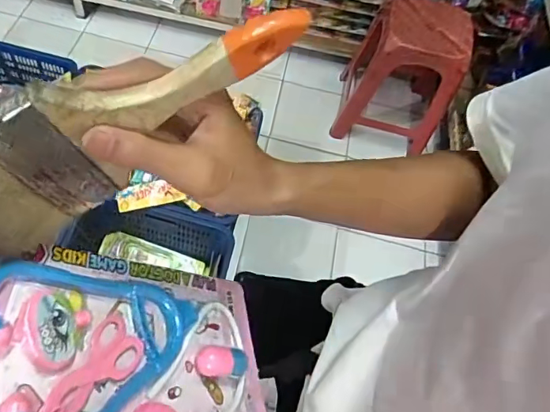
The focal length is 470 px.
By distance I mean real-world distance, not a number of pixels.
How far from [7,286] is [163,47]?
1945 mm

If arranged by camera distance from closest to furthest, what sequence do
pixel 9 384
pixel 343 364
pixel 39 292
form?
pixel 9 384
pixel 39 292
pixel 343 364

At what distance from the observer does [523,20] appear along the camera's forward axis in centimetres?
158.3

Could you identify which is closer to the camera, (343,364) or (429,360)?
(429,360)

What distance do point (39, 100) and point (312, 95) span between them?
6.046 feet

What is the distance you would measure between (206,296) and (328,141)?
1532 millimetres

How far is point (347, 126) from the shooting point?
1.864 metres

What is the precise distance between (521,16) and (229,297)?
1.582m

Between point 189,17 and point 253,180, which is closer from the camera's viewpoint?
point 253,180

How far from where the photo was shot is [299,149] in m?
1.803

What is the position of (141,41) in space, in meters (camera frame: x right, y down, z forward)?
(-0.603, -0.742, 1.966)

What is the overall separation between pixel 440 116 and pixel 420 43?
0.339 m

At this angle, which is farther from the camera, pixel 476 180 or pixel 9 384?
pixel 476 180

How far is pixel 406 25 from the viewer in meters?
1.540

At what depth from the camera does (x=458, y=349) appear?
0.333m

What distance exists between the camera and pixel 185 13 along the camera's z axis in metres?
1.894

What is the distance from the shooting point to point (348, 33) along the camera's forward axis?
1.936 meters

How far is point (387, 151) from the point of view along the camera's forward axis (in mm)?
1970

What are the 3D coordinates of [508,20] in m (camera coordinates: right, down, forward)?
(0.775, -0.636, 1.658)

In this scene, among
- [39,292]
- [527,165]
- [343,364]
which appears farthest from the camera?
[343,364]

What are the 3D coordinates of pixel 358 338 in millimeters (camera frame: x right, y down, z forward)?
(72, 120, 471)

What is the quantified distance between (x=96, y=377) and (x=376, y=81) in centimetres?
167.1

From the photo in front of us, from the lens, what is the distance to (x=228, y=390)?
383mm
